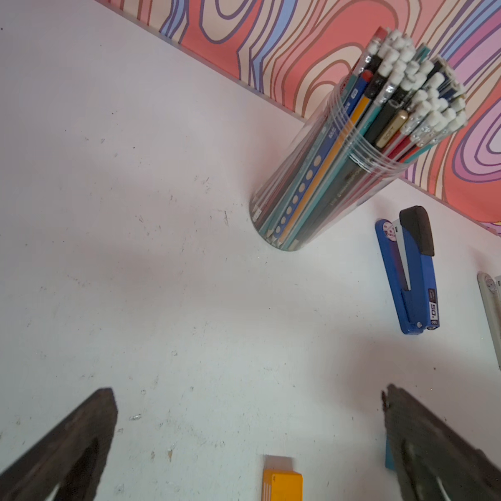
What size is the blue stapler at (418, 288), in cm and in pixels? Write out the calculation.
True size ~ 13.9 cm
Opposite edges: (399, 214), (429, 329)
Size in pixels = sqrt((429 - 399)**2 + (329 - 214)**2) = 119 px
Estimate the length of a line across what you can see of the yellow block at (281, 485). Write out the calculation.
True size ~ 3.1 cm
Opposite edges: (263, 485), (302, 487)
Size in pixels = sqrt((302 - 263)**2 + (487 - 485)**2) = 39 px
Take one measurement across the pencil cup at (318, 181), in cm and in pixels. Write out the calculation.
True size ~ 7.6 cm
Opposite edges: (289, 147), (346, 213)
Size in pixels = sqrt((346 - 289)**2 + (213 - 147)**2) = 87 px
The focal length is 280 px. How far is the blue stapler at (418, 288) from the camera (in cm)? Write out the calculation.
Distance = focal length * true size / size in pixels = 280 * 13.9 / 119 = 32.7 cm
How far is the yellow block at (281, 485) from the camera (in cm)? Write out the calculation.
Distance = focal length * true size / size in pixels = 280 * 3.1 / 39 = 22.3 cm
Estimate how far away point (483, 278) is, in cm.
46.2
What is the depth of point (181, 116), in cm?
32.4
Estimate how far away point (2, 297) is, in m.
0.191
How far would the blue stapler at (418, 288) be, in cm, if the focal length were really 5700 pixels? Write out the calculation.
Distance = focal length * true size / size in pixels = 5700 * 13.9 / 119 = 665.8 cm
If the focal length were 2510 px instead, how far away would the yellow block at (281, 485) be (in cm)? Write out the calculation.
Distance = focal length * true size / size in pixels = 2510 * 3.1 / 39 = 199.5 cm
